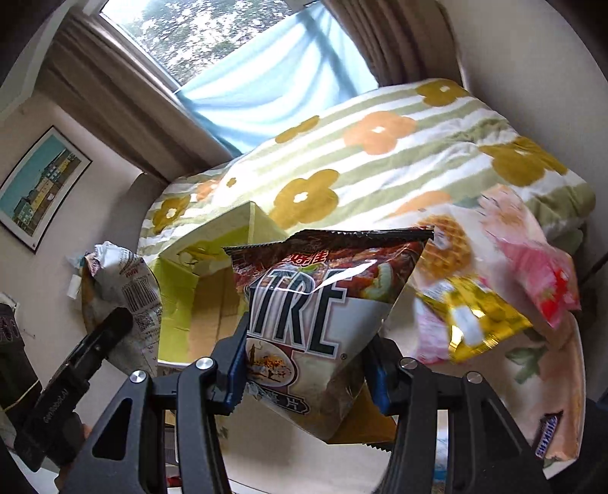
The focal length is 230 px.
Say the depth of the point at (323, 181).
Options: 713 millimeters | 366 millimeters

713 millimeters

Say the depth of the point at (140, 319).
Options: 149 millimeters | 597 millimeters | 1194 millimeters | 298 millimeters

149 millimeters

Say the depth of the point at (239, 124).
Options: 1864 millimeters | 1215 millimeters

1215 millimeters

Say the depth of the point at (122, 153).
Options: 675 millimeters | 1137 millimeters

1137 millimeters

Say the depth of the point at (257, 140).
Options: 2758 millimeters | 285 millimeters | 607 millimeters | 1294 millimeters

1294 millimeters

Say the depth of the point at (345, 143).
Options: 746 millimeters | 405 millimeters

746 millimeters

